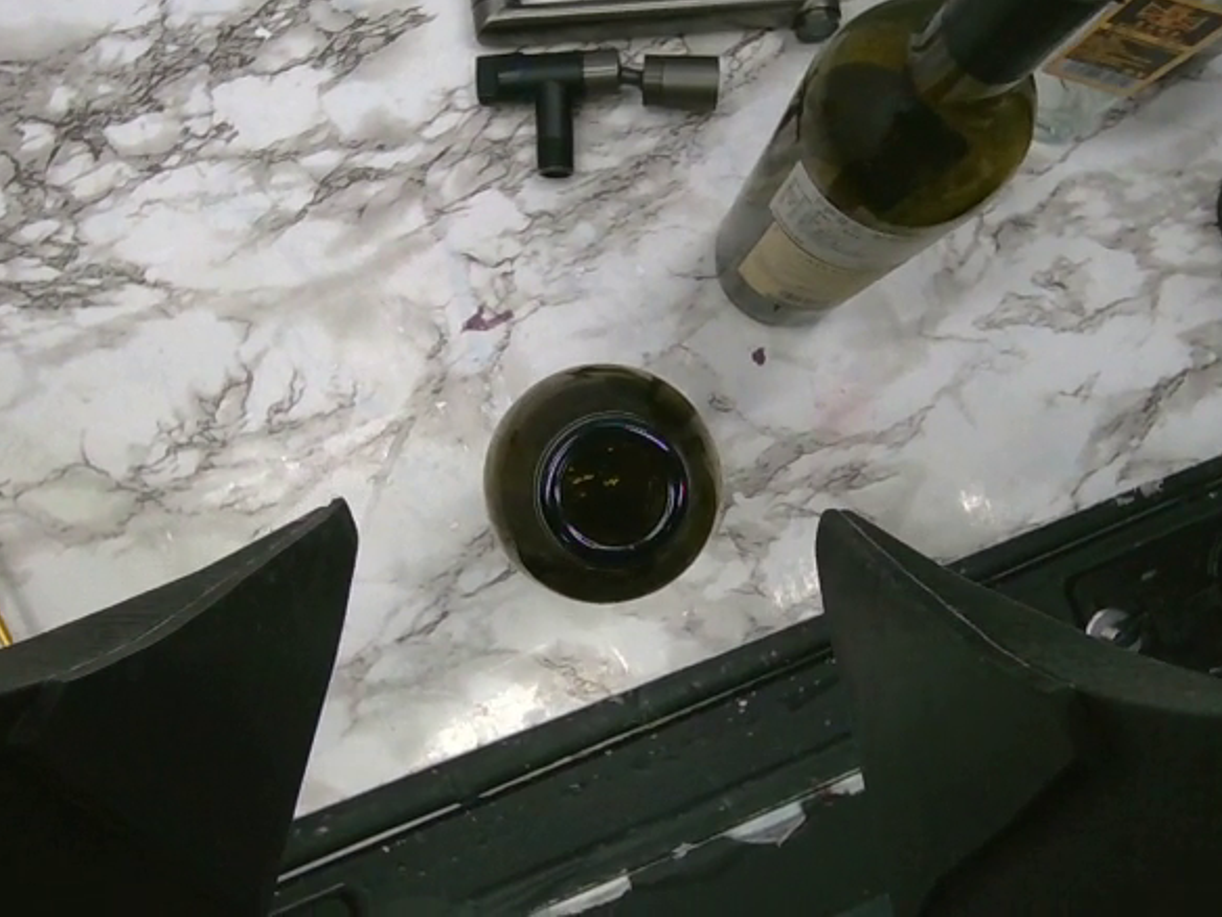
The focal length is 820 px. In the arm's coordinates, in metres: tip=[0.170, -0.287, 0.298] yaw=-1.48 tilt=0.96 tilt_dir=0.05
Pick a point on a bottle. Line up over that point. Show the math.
Bottle: pixel (904, 126)
Spot straight below the gripper: (585, 528)
Offset right in the picture ≈ 0.092 m
Offset up in the picture ≈ 0.112 m
Picture right, in the arm's axes = (cos(yaw), sin(yaw)) = (cos(-1.48), sin(-1.48)) = (0.091, -0.996)
Picture up, in the arm's axes = (-sin(yaw), cos(yaw)) = (0.996, 0.091)
Move = offset right * picture right + offset up * picture up = 0.092 * (0.091, -0.996) + 0.112 * (0.996, 0.091) = (0.120, -0.081) m
New position = tip + move = (0.170, -0.287) + (0.120, -0.081) = (0.290, -0.368) m
Length of the move = sqrt(0.120^2 + (-0.081)^2) = 0.145 m
Lined up already (within 0.02 m)? 0.145 >= 0.02, so no
